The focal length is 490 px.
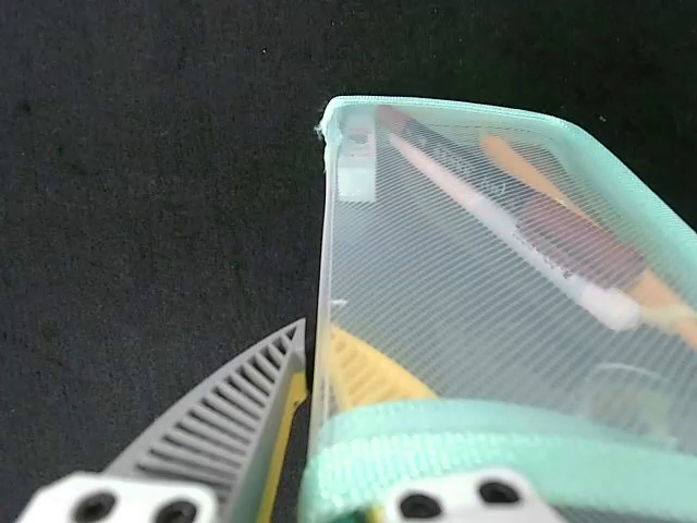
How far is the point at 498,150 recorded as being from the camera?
224mm

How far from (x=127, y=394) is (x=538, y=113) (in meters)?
0.252

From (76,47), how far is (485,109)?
194 mm

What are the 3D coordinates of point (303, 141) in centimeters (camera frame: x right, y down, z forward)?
(-1.6, -5.5, 23.7)

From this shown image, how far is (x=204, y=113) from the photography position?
0.780ft

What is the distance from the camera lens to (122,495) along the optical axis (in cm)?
7.0

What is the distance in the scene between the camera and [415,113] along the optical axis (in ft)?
0.762

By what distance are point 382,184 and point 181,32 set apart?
0.387 ft

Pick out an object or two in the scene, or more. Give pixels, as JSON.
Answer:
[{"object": "white pen", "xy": [512, 235]}, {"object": "pouch", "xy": [468, 283]}]

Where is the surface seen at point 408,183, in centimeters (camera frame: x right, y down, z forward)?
(3.2, -3.2, 22.1)

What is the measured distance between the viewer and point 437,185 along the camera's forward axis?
220mm

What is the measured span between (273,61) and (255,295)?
0.114 meters

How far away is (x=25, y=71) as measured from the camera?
23.6 centimetres

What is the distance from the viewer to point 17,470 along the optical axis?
0.906 ft

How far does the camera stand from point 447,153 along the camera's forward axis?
22.6 centimetres
